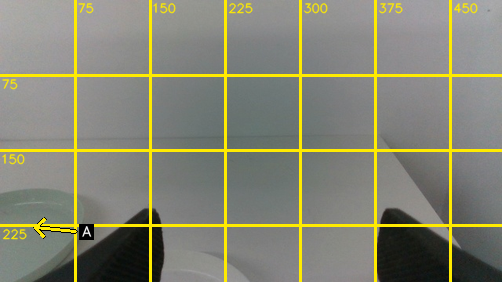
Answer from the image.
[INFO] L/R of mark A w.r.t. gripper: left
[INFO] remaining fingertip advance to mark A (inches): 10
